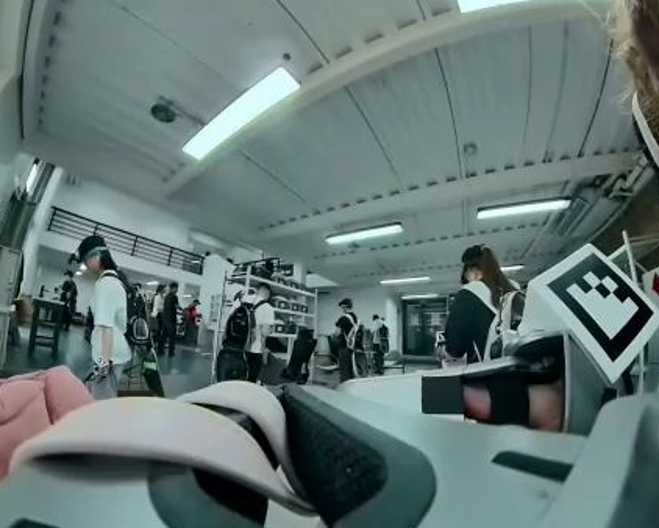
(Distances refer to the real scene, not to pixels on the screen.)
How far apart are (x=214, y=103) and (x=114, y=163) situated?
168.8 cm

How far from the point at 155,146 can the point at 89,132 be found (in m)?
0.81

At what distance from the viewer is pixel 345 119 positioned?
2.06 m

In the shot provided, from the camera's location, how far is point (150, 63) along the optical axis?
1196mm

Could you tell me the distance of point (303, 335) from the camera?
350.2 cm

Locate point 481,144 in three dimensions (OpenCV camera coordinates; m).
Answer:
(1.664, -1.254, 2.282)

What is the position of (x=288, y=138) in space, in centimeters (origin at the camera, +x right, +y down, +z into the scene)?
(-38.2, -128.7, 224.2)

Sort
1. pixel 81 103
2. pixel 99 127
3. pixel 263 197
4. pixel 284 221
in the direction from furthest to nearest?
1. pixel 284 221
2. pixel 263 197
3. pixel 99 127
4. pixel 81 103

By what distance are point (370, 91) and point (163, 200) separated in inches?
114.15

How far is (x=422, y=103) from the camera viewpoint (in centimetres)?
186.4

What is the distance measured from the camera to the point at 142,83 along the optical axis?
4.391 ft

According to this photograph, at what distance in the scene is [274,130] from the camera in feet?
6.99

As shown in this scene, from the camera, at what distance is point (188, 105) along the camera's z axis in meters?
1.68

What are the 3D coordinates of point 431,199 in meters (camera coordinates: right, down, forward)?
(1.375, -0.853, 3.107)

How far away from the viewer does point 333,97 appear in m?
1.82

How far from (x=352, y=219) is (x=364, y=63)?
7.689 feet

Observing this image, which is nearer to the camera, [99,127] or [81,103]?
[81,103]

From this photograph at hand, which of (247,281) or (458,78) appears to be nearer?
(458,78)

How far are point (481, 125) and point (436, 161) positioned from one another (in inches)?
25.66

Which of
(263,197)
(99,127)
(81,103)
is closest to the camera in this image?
(81,103)

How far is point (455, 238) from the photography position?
14.895ft

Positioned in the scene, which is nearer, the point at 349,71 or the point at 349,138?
the point at 349,71

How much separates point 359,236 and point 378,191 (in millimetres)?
780
